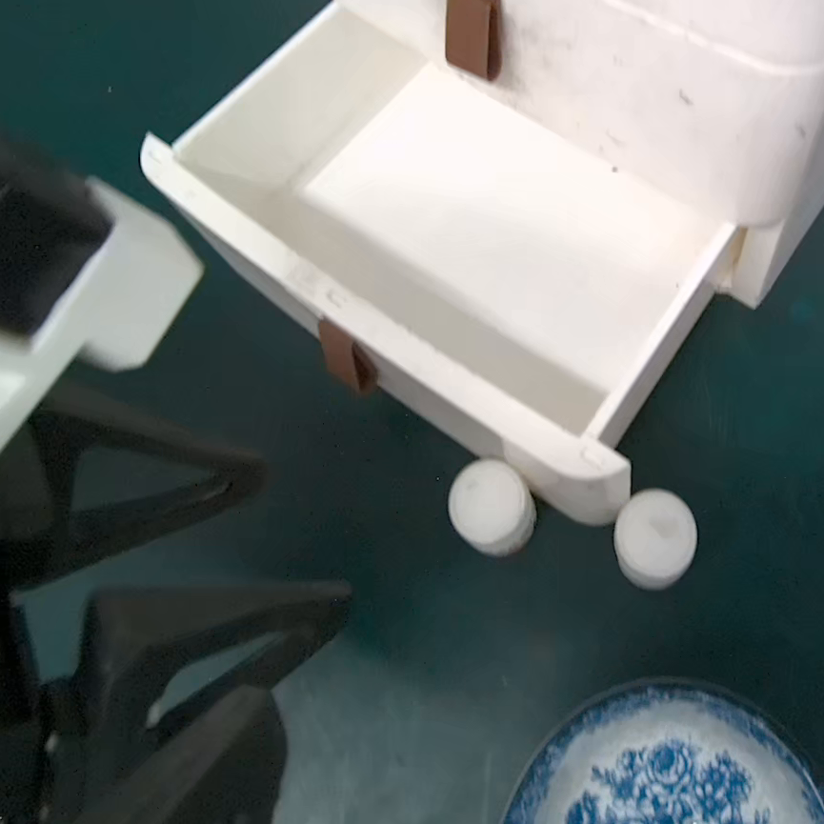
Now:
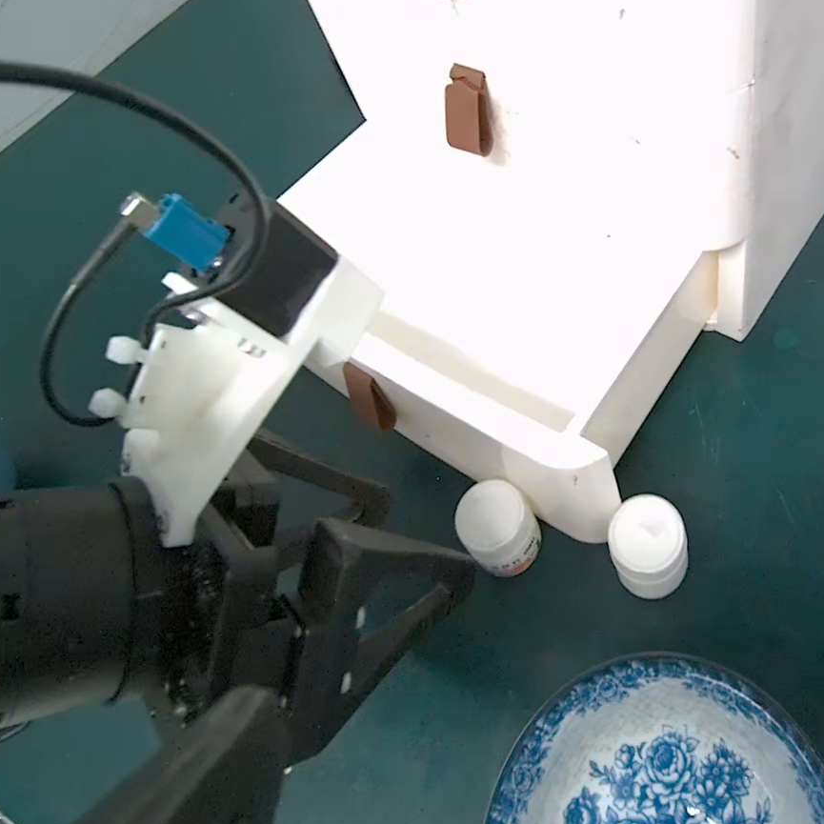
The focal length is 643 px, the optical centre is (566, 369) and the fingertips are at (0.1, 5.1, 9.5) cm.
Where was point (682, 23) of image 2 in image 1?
out of view
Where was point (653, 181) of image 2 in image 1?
[694, 142]
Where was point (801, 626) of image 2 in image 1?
[802, 625]
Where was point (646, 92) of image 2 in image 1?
[706, 47]
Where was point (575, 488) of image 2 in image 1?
[587, 491]
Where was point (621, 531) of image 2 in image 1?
[630, 529]
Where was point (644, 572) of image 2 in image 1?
[652, 575]
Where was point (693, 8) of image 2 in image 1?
out of view
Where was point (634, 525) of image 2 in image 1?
[643, 524]
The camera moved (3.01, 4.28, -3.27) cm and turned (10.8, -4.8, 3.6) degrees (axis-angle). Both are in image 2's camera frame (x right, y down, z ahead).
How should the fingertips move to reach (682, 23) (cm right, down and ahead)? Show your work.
Match in image 1: out of view, so can't triangulate
Estimated depth ≈ 24.1 cm
Right of the camera ≈ 4.3 cm
Down from the camera ≈ -12.1 cm
From the fingertips = (right, down, depth) - fingertips = (4.3, -12.1, 24.1) - (0.1, 5.1, 9.5) = (4.2, -17.2, 14.6) cm
If I closed now, would that point be between the fingertips? no
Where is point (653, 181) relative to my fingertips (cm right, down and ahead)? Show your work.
Match in image 1: (694, 142)
Lens distortion: small
Corrected for the turn = (694, 142) rotated by (-10.8, 4.8, -3.6) degrees = (733, 259)
Parallax in x = 733 - 653 = 80 px
Pixels from centre = 733 - 566 = 167 px
Depth = (focal length * move right - pixels from centre * move ahead) / parallax = (643 * 3.01 - 167 * (-3.27)) / 80 = (1935.43 - (-546.09)) / 80 = 2481.52 / 80 = 31.0 cm
Right of the camera ≈ 4.2 cm
Down from the camera ≈ -8.5 cm
From the fingertips = (right, down, depth) - fingertips = (4.2, -8.5, 31.0) - (0.1, 5.1, 9.5) = (4.1, -13.6, 21.5) cm
If I closed now, would that point be between the fingertips? no
